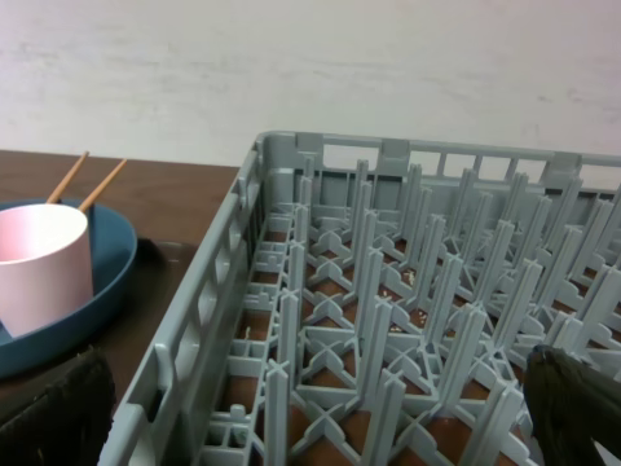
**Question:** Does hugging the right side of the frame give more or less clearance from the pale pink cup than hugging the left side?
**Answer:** more

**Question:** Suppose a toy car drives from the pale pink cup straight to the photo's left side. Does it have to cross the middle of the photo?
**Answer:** no

